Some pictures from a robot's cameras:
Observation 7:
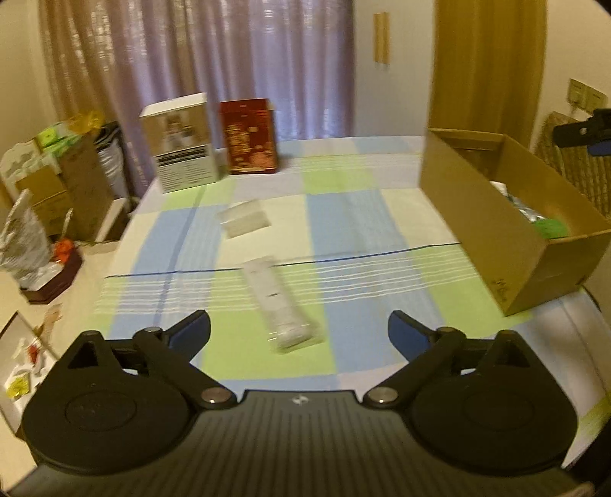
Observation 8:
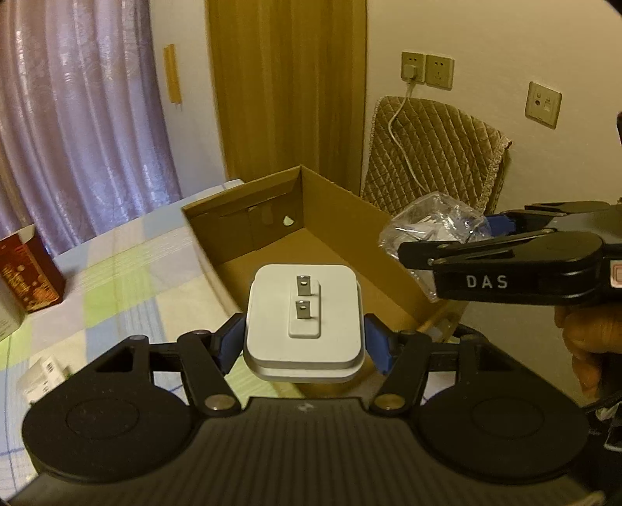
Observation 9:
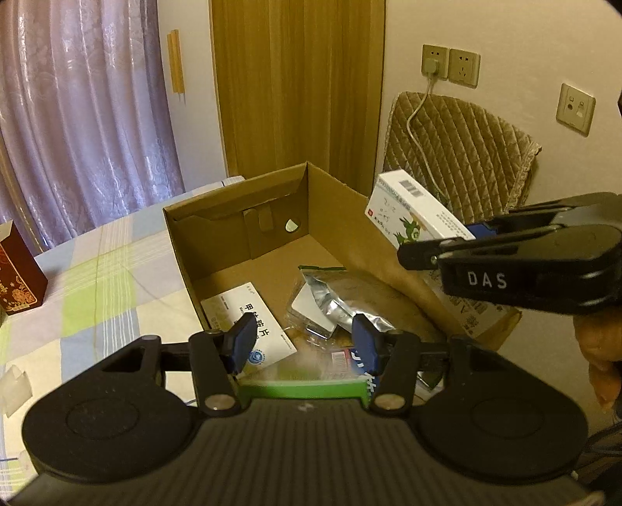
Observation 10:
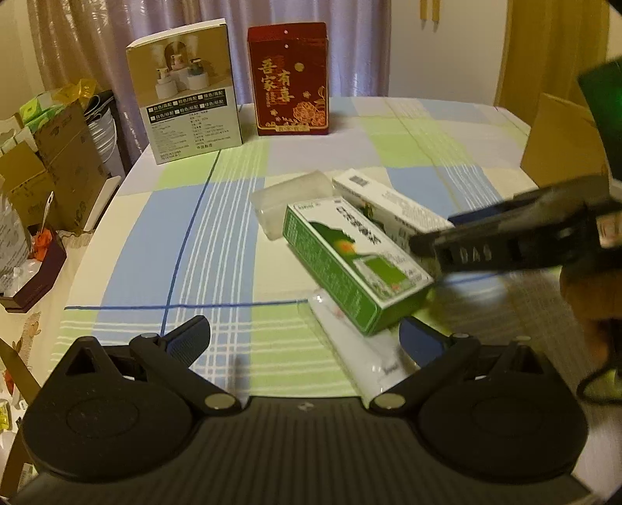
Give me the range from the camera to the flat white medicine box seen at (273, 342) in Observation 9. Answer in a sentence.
It's roughly 30 cm from the lens.
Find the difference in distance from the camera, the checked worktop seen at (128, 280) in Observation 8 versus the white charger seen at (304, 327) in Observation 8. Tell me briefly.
32 cm, approximately.
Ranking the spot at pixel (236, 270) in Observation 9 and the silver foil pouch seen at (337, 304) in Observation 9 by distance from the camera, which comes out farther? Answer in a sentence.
That would be the spot at pixel (236, 270) in Observation 9.
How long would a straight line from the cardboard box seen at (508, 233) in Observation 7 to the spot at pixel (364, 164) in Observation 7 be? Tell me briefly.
Estimated: 39 cm.
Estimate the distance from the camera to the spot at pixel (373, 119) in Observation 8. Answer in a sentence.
Its depth is about 80 cm.
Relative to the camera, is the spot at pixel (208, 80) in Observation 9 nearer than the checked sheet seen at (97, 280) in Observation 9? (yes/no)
No
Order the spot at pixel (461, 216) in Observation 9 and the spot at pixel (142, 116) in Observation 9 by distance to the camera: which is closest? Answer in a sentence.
I'd say the spot at pixel (461, 216) in Observation 9.
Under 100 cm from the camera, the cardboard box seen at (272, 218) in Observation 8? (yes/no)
Yes
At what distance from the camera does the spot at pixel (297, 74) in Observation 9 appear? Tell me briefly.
60 cm, roughly.
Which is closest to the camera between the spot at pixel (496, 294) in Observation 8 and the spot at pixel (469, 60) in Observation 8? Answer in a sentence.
The spot at pixel (496, 294) in Observation 8 is nearer the lens.
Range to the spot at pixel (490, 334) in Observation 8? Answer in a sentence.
Its depth is about 76 cm.
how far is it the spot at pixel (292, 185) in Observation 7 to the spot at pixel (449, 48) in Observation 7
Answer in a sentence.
That's roughly 61 cm.
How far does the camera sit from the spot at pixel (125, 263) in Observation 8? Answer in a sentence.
I'd say 49 cm.
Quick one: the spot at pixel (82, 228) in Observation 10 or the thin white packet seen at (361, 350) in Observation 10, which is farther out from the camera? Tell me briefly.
The spot at pixel (82, 228) in Observation 10.
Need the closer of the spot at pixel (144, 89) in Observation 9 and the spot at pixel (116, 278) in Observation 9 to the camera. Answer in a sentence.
The spot at pixel (116, 278) in Observation 9 sits closer.
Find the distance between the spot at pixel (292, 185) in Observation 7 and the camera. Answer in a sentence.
I'd say 56 cm.
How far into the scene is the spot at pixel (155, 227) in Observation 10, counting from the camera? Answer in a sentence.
I'd estimate 28 cm.
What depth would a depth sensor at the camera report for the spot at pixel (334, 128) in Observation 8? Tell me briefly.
Around 85 cm.
